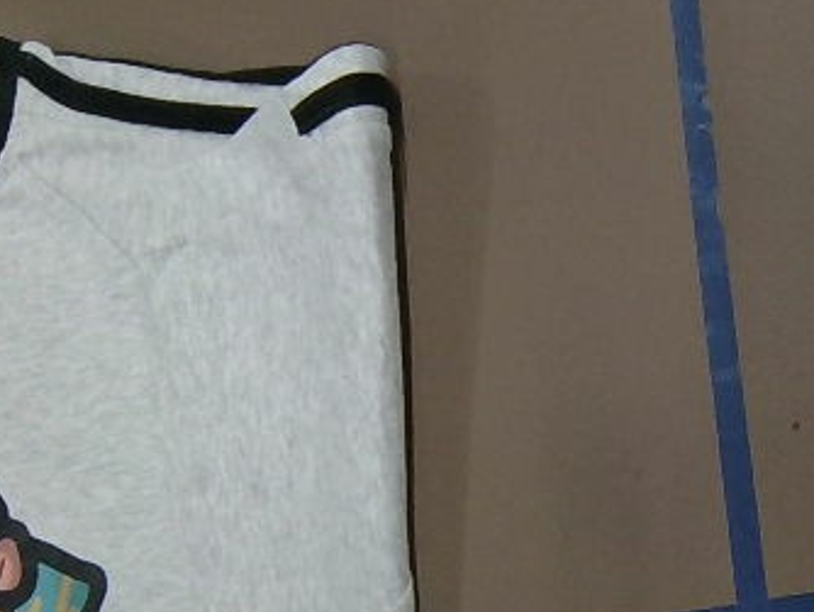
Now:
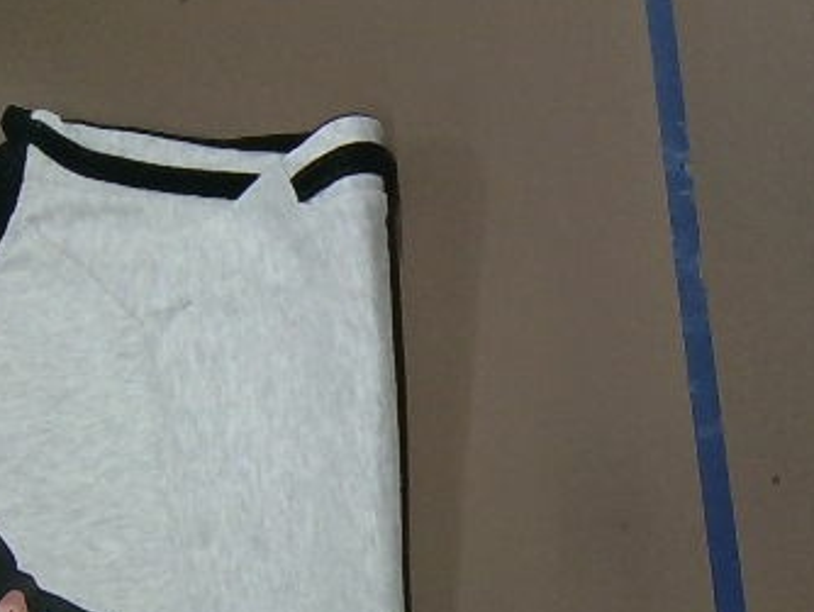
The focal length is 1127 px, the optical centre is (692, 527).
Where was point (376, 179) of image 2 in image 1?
[379, 111]
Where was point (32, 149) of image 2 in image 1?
[23, 83]
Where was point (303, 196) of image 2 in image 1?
[304, 129]
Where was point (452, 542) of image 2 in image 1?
[458, 490]
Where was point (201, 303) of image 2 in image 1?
[197, 242]
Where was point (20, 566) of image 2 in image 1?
[12, 514]
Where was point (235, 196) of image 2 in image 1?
[232, 130]
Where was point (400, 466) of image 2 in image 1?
[405, 412]
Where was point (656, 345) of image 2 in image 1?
[672, 285]
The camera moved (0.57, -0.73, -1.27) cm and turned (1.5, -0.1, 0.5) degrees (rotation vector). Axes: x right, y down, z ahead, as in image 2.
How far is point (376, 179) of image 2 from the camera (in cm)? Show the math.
In image 1: (379, 111)
Lens distortion: small
Without the rotation = (379, 111) rotated by (-1.5, 0.1, -0.5) degrees = (381, 147)
Shift in y = 147 - 179 = -32 px
Pixels from centre = 147 - 527 = -380 px
Depth = (focal length * move down - pixels from centre * move ahead) / shift = (1127 * (-0.73) - (-380) * (-1.27)) / (-32) = (-822.71 - 482.6) / (-32) = -1305.31 / (-32) = 40.8 cm
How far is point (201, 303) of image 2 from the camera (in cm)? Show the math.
In image 1: (197, 242)
Lens distortion: small
Without the rotation = (197, 242) rotated by (-1.5, 0.1, -0.5) degrees = (200, 278)
Shift in y = 278 - 303 = -25 px
Pixels from centre = 278 - 527 = -249 px
Depth = (focal length * move down - pixels from centre * move ahead) / shift = (1127 * (-0.73) - (-249) * (-1.27)) / (-25) = (-822.71 - 316.23) / (-25) = -1138.94 / (-25) = 45.6 cm
